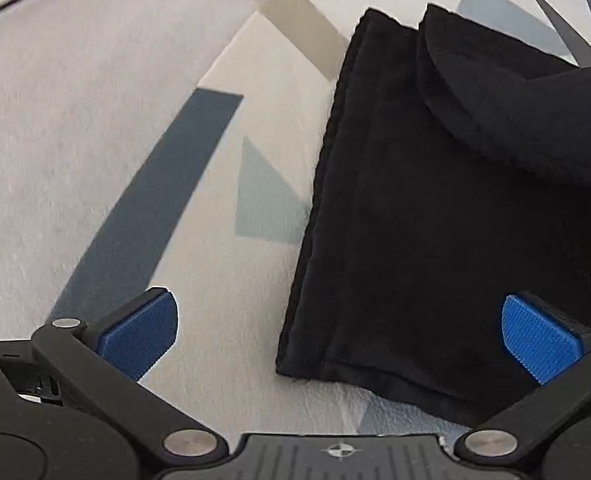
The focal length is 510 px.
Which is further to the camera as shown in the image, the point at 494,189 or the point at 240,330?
the point at 494,189

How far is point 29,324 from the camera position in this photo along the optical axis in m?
0.176

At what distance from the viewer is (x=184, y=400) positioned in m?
0.185

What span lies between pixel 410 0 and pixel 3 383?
0.386 meters

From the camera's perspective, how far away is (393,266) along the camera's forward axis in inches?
9.18

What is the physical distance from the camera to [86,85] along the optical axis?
0.779 ft

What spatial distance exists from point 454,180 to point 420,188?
2.4cm

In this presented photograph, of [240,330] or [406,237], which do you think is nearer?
[240,330]

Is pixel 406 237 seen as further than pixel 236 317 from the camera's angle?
Yes

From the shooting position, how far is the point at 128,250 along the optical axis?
0.203 meters

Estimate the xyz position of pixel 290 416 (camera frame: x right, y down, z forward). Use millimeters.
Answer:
(-3, 71, 198)

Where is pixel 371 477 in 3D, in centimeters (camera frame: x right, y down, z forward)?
(0.9, 3.0, 5.9)

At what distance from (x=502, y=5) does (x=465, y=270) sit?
28.0 cm

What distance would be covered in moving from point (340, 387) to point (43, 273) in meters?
0.129

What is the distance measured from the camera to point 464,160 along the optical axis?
10.98 inches

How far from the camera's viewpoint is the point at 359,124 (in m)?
0.279

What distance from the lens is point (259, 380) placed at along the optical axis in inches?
7.85

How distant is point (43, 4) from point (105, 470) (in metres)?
0.290

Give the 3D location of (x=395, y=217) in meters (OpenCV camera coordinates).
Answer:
(0.049, -0.011, 0.250)

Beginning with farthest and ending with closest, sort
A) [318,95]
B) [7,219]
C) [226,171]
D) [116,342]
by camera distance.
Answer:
[318,95], [226,171], [7,219], [116,342]

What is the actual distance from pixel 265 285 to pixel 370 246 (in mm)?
52

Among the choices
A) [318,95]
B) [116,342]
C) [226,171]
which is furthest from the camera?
[318,95]

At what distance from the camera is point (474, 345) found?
0.719ft
